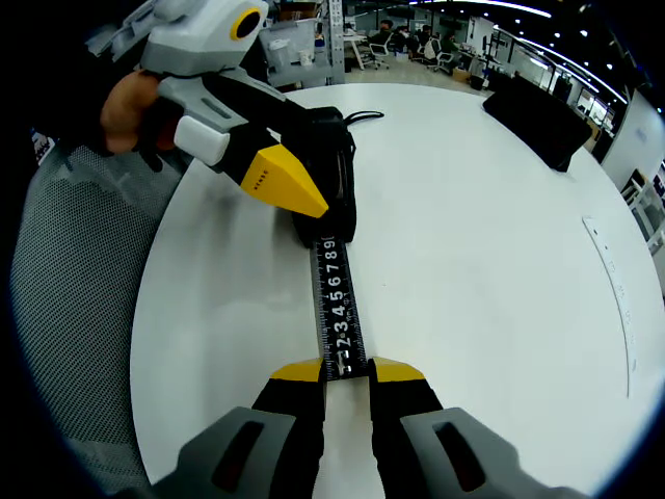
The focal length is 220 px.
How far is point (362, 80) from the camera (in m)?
2.46
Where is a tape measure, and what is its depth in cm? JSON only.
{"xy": [338, 324], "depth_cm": 12.3}
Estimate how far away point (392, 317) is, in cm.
13.8
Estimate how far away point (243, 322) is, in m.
0.14
